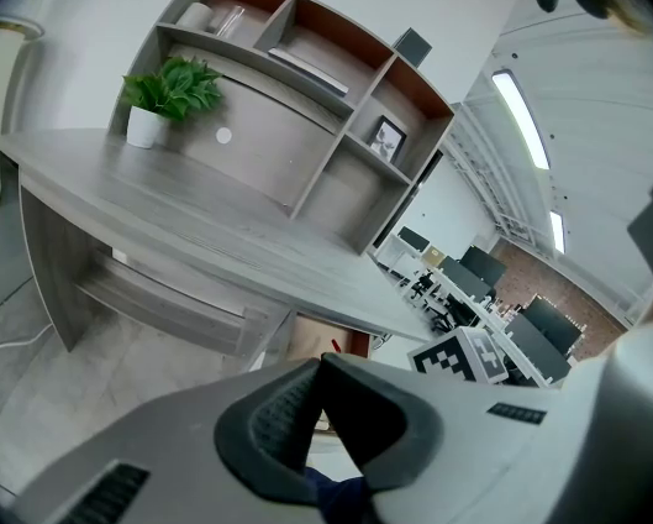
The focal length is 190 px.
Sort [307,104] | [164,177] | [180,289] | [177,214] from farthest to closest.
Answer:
[180,289] > [307,104] > [164,177] > [177,214]

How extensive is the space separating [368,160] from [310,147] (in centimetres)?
18.6

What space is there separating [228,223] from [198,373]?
705mm

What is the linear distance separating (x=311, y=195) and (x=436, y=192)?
3.781m

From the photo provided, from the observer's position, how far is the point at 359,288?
1.223 ft

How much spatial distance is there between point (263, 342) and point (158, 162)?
473 millimetres

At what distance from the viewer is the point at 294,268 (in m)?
0.288

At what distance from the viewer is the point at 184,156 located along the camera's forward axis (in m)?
0.448

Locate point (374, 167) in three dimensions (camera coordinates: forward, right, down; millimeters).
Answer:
(568, 161, -312)

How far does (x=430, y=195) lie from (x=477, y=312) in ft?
8.402

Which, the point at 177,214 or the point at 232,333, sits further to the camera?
the point at 232,333

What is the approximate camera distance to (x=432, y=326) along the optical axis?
120.55 inches

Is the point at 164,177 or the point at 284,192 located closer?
the point at 164,177

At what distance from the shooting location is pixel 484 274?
1946 millimetres

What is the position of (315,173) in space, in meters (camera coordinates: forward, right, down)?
(0.459, -0.028, -0.232)

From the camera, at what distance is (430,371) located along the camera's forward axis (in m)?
0.159

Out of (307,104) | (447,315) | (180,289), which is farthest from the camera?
(447,315)

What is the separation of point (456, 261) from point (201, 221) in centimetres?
283.0

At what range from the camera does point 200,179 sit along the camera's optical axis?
1.205 ft

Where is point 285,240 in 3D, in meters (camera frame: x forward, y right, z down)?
(0.360, -0.081, -0.043)

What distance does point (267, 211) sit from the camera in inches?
17.32

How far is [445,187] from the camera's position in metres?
3.341

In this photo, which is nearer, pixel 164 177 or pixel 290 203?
pixel 164 177
